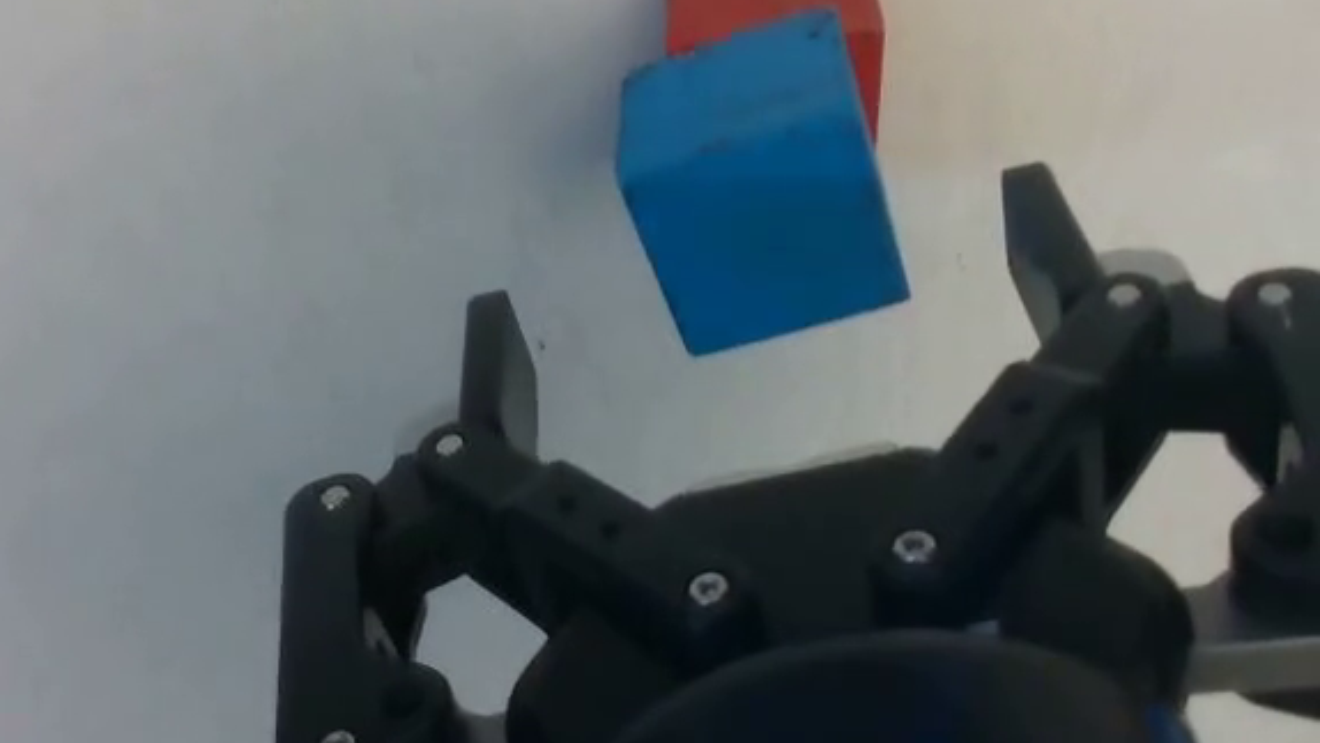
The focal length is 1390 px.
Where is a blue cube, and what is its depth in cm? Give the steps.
Position in the image: (750, 178)
Opposite edges: (713, 44), (792, 330)
Apparent size = √((792 − 713)² + (330 − 44)²) = 297 px
Physical size ≈ 6.4 cm
Depth = focal length × physical size / apparent size = 1390 × 6.4 / 297 = 30.0 cm
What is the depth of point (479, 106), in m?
0.377
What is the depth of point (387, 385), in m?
0.441
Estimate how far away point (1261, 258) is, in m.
0.400
